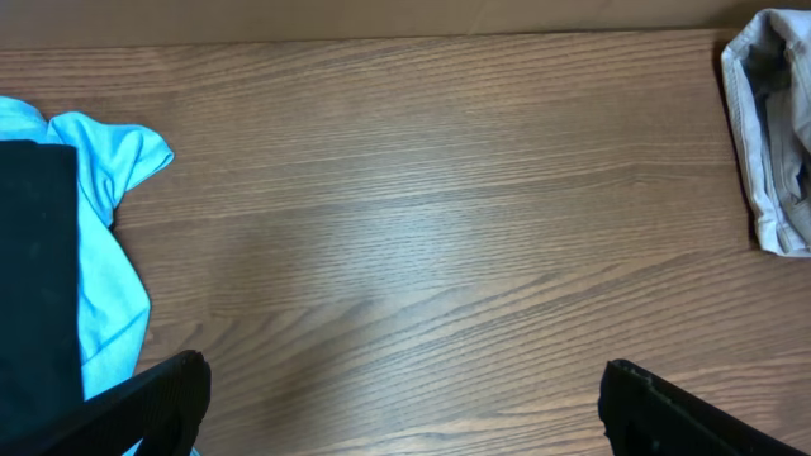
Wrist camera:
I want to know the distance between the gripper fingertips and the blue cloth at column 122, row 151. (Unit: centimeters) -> 36 centimetres
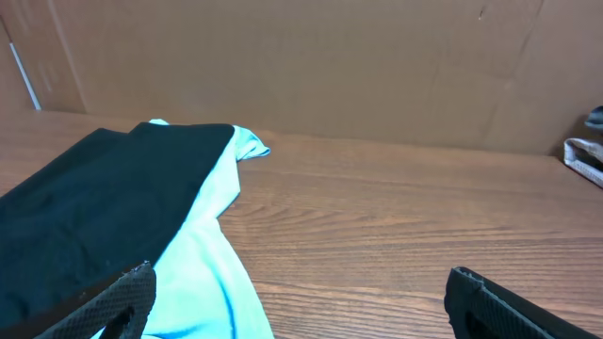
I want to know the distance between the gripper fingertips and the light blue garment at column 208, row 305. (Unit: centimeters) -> 20 centimetres
